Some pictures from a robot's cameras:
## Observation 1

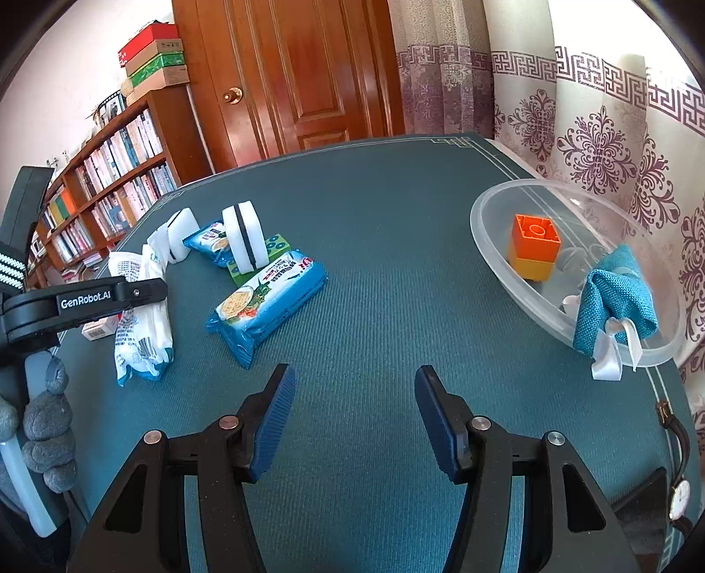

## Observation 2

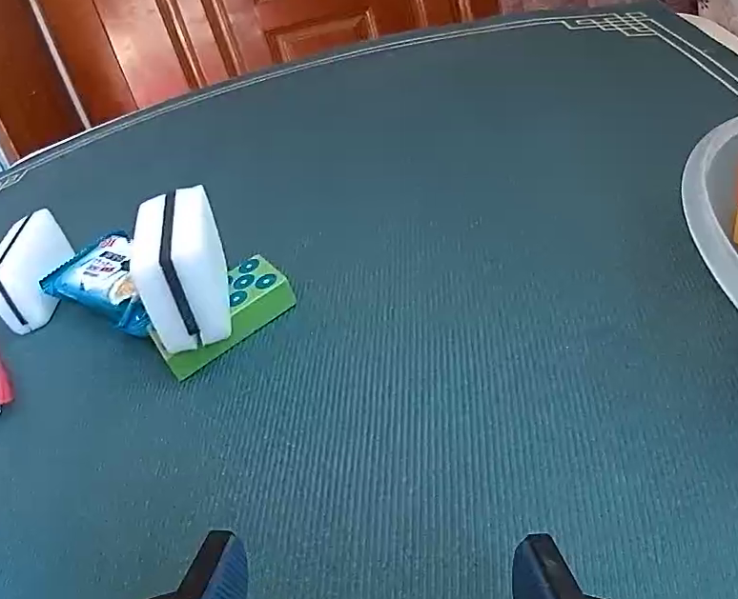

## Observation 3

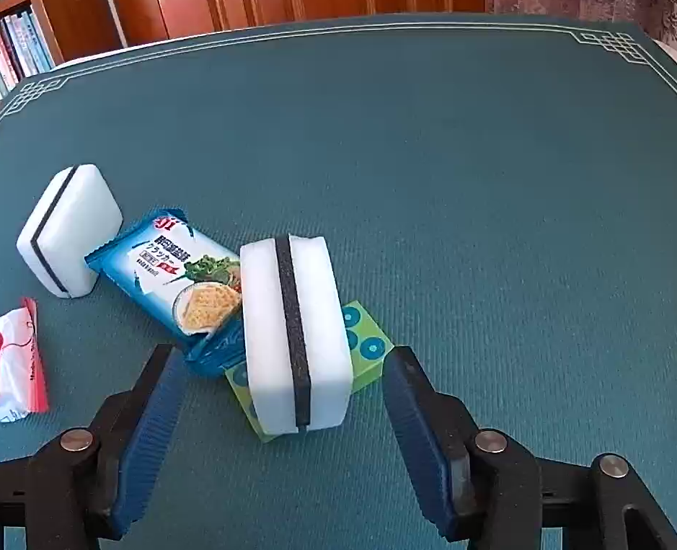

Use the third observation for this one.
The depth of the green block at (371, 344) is 17cm.
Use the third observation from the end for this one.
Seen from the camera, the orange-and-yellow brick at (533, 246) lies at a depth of 16cm.
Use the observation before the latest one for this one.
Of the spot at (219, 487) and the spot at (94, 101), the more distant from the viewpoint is the spot at (94, 101).
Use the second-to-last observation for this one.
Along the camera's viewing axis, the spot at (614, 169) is 27cm out.
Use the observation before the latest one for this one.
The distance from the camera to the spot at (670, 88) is 33cm.
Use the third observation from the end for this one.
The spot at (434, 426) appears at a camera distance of 8cm.
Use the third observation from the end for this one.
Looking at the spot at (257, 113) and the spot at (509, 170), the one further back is the spot at (257, 113).
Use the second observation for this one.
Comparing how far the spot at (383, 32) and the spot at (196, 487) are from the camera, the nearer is the spot at (196, 487).
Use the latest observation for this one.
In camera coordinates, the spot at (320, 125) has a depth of 28cm.
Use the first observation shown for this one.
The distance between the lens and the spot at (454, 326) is 17cm.
